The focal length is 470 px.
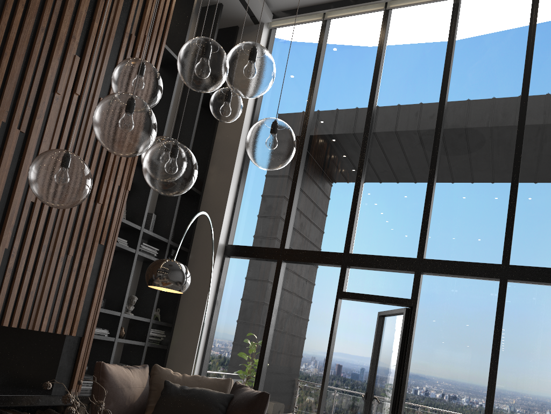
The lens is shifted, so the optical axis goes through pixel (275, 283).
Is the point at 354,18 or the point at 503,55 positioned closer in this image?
the point at 503,55

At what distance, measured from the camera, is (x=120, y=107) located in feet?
5.62

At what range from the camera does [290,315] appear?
19.2ft

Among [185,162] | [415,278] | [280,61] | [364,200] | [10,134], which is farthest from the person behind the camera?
[280,61]

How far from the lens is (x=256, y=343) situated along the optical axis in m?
5.98

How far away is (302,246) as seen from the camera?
5994mm

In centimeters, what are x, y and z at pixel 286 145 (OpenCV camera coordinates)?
(5, -62, 211)

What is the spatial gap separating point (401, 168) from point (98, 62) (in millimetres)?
3489

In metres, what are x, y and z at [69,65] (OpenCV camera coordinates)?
(-1.87, -1.98, 4.29)

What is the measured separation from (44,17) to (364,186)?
3.70m

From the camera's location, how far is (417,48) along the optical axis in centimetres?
590

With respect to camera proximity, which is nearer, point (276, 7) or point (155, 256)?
point (155, 256)

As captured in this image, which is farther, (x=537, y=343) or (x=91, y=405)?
(x=537, y=343)

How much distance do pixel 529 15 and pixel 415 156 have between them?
199 centimetres

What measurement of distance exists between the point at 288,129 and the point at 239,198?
14.6 ft

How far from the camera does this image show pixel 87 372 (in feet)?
17.7

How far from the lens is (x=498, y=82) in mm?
5375

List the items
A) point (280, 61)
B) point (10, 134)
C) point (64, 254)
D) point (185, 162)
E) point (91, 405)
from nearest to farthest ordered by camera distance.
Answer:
point (185, 162) → point (91, 405) → point (10, 134) → point (64, 254) → point (280, 61)

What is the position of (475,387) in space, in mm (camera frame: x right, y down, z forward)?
(2040, 1055, 4808)

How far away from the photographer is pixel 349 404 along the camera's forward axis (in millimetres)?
9915

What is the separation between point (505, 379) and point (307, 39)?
203 inches

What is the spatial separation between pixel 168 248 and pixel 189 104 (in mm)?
2003

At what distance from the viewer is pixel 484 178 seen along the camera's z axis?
521cm
